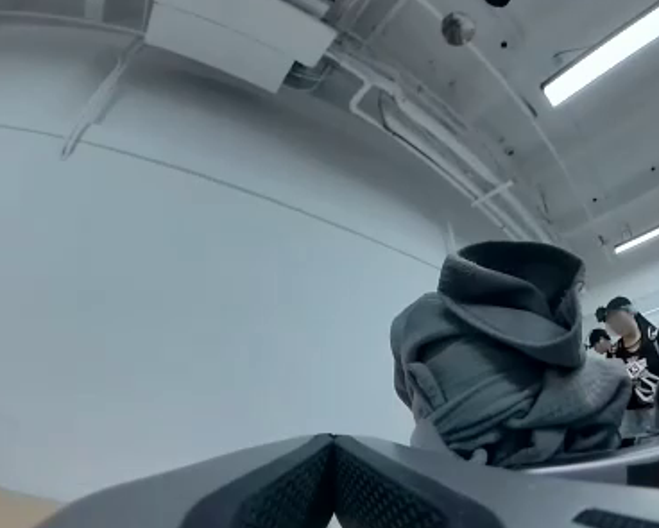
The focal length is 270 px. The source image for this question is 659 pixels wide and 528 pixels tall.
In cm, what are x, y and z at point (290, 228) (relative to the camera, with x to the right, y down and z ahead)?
(-20.5, -19.3, 144.6)

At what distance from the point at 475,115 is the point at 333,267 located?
7.142ft

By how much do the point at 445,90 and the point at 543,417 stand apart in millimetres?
3013

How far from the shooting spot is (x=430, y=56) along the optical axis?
206.0 centimetres

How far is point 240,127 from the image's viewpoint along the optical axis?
1592 mm

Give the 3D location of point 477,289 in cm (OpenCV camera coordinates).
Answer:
(9.6, 1.4, 16.2)

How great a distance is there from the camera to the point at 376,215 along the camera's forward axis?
1.934 metres

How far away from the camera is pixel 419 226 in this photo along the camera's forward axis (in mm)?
2229

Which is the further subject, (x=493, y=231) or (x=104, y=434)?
(x=493, y=231)

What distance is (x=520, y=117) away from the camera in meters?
2.506

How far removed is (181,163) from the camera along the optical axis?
125.3 cm

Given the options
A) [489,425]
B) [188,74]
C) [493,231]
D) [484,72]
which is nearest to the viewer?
[489,425]

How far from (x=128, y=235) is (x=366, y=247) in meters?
1.287

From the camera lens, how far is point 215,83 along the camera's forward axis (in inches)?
65.56

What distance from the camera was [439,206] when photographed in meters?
2.637

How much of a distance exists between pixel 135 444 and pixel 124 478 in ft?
0.404

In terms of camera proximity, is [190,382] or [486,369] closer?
[486,369]

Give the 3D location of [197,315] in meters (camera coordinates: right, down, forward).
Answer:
(-0.519, 0.195, 0.991)

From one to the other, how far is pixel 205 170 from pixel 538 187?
13.826ft

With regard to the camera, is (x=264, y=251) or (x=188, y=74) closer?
(x=264, y=251)

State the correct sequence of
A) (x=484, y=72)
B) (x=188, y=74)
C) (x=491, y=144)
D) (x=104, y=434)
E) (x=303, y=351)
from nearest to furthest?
(x=104, y=434) → (x=303, y=351) → (x=188, y=74) → (x=484, y=72) → (x=491, y=144)

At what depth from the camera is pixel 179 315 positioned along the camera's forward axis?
95.2 centimetres

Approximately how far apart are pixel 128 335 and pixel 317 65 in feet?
5.967
